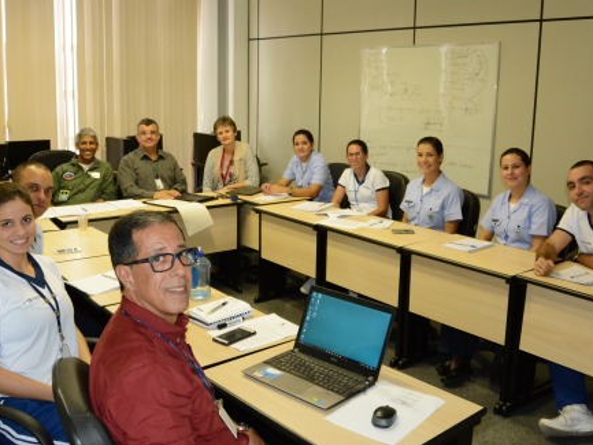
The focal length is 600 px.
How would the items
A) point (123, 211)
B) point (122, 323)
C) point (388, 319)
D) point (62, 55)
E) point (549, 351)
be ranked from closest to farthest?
point (122, 323) → point (388, 319) → point (549, 351) → point (123, 211) → point (62, 55)

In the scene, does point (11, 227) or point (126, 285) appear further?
point (11, 227)

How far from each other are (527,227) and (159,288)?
278 cm

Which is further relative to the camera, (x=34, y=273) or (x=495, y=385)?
(x=495, y=385)

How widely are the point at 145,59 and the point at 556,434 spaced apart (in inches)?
210

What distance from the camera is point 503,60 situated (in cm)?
460

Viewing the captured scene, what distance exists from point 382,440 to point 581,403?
1.86 meters

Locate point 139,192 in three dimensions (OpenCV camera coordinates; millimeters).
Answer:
(-1305, -250, 4948)

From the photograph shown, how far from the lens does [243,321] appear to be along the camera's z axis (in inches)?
92.6

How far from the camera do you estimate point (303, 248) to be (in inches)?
172

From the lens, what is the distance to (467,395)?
11.1 ft

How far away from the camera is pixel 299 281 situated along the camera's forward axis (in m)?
5.28

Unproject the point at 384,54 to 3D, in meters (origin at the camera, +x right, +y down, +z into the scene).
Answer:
(0.78, -1.51, 5.44)

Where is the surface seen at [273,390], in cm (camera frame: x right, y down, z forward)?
(-7, 51, 183)

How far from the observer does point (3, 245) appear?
197 centimetres

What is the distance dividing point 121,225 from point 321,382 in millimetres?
786

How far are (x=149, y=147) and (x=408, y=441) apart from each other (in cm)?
398

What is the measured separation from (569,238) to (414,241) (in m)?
0.83

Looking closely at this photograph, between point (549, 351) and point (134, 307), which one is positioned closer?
point (134, 307)

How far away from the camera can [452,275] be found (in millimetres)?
3344

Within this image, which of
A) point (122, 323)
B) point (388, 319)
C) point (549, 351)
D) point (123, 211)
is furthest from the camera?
point (123, 211)

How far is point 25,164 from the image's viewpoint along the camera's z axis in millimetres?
3014

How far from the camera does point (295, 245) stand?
14.6 feet
